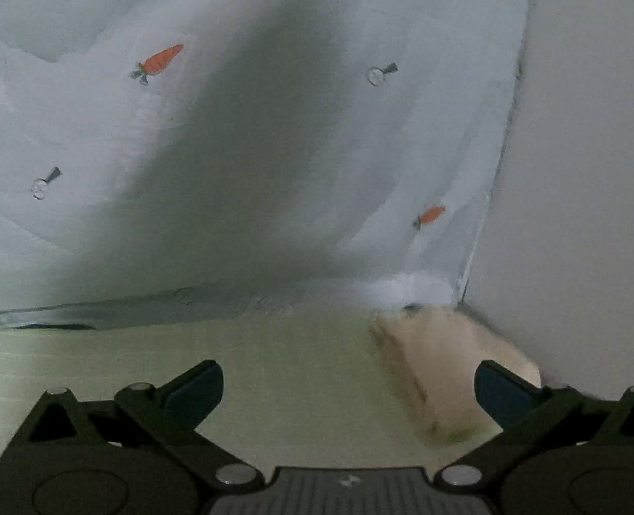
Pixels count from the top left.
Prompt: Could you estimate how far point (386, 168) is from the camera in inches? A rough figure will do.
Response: 20

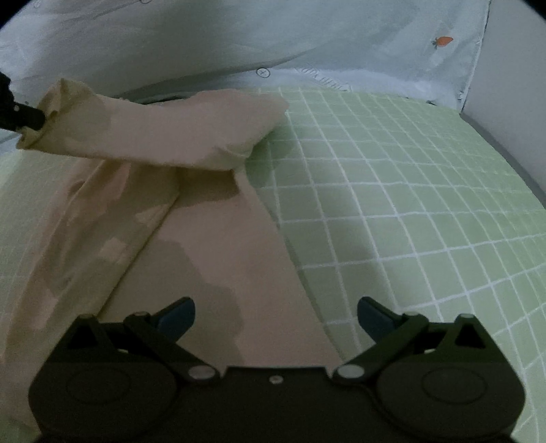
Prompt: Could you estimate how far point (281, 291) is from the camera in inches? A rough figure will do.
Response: 6

